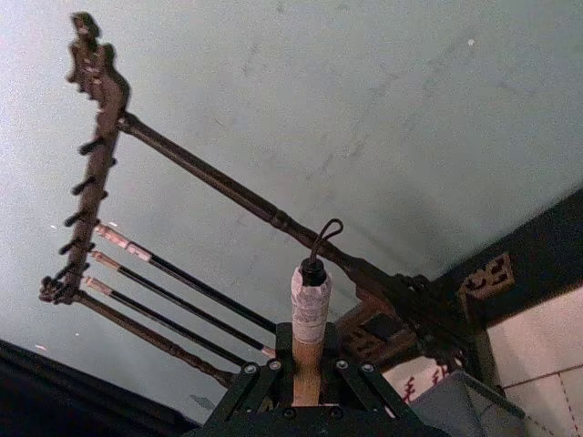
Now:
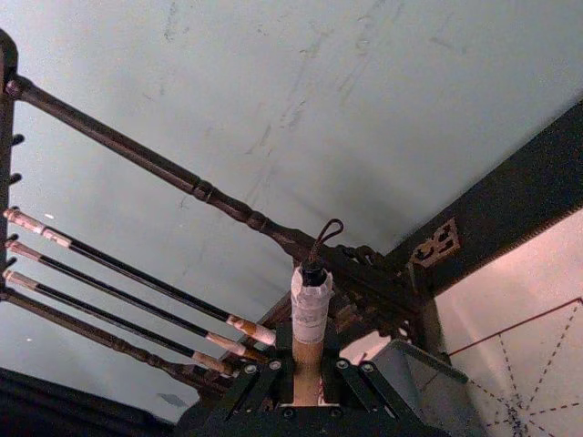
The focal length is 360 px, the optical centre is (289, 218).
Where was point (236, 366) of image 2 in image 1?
hidden
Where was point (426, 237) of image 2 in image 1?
[477, 267]
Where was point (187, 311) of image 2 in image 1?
[230, 320]
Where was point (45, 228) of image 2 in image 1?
[129, 242]
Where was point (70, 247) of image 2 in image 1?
[150, 261]
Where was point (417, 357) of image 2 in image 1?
[475, 388]
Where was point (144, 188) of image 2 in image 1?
[205, 205]
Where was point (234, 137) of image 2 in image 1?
[297, 163]
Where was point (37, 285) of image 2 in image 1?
[112, 291]
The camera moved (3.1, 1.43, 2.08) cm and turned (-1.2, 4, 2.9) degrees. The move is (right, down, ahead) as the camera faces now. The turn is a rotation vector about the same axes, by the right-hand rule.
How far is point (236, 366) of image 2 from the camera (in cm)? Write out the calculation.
In image 1: hidden, so can't triangulate
Estimated depth ≈ 36.1 cm
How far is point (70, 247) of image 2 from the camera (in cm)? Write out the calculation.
In image 1: (150, 261)
Lens distortion: small
With the camera's turn undone = (150, 261) rotated by (1.2, -4, -2.9) degrees = (123, 262)
Parallax in x = 123 - 70 = 53 px
Pixels from centre = 123 - 289 = -166 px
Depth = (focal length × move right - pixels from centre × move ahead) / parallax = (360 × 3.1 - (-166) × 2.08) / 53 = (1116 - (-345.28)) / 53 = 1461.28 / 53 = 27.6 cm
